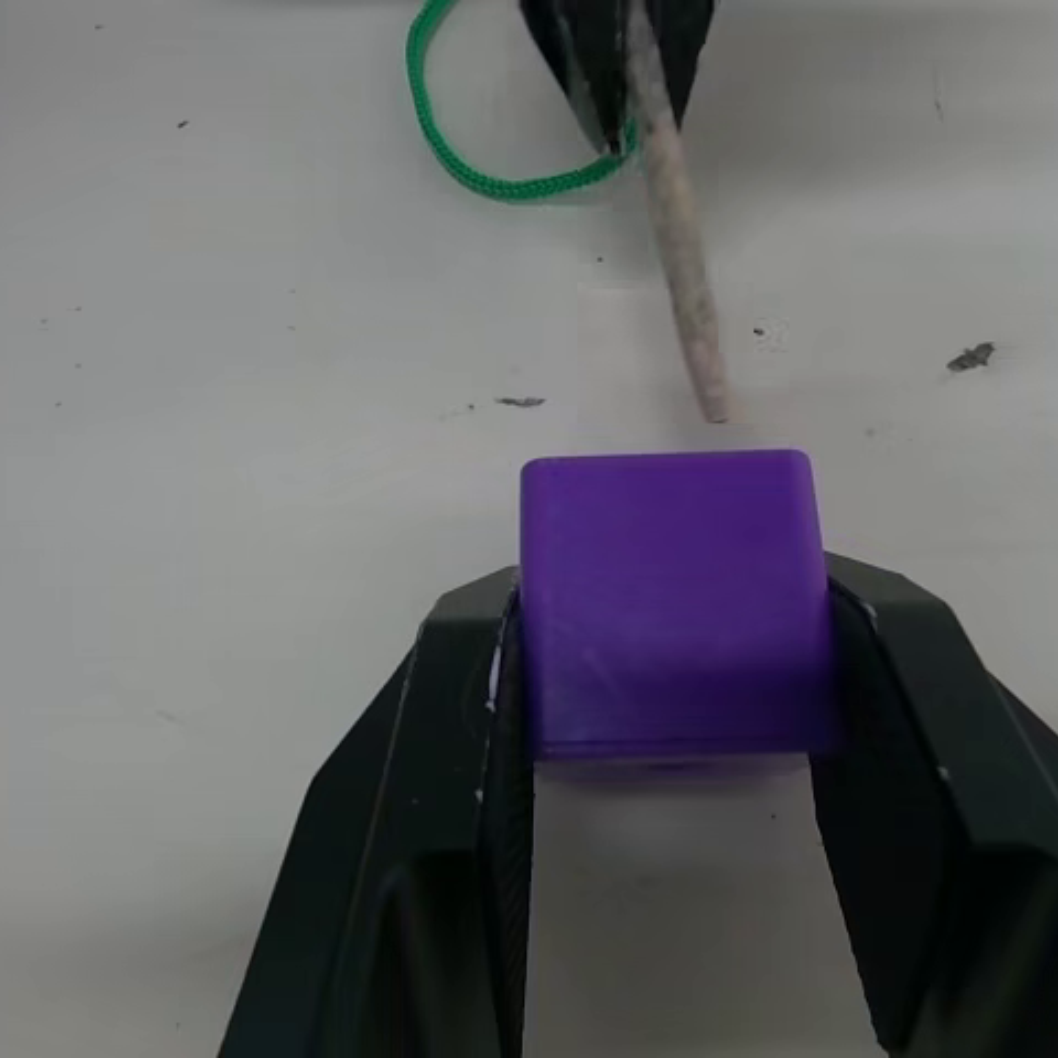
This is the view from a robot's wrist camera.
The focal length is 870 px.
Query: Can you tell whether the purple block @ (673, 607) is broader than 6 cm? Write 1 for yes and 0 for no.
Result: 0
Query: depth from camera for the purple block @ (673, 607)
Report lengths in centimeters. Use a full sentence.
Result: The picture puts the purple block @ (673, 607) at a depth of 7.9 cm.
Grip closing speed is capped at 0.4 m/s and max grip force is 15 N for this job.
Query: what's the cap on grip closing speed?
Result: 0.4 m/s
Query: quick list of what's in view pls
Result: Purple block, black gripper fingers, green cord loop, thin tapered stick, dark pointed object, scuffed white surface
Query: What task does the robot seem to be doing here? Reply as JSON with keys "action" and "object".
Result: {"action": "grasping", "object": "purple block"}
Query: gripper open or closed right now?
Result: Partly open, closed on an object
